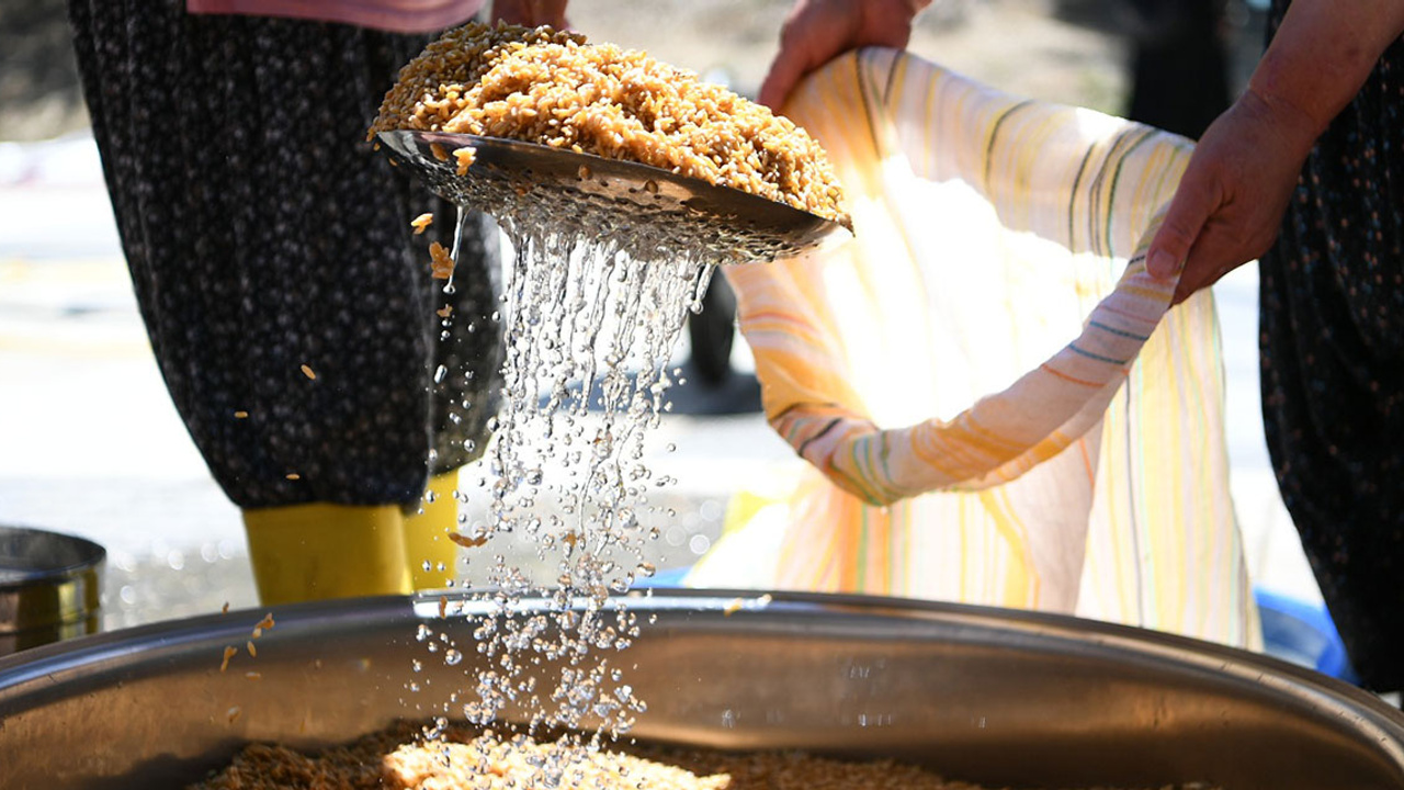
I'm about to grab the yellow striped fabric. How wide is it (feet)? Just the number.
1.8
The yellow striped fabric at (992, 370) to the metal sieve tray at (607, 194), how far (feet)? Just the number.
2.1
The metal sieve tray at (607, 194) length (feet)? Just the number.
1.1
